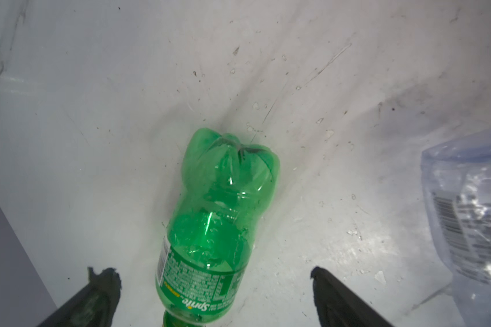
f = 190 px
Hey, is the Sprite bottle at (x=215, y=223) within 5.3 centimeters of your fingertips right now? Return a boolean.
True
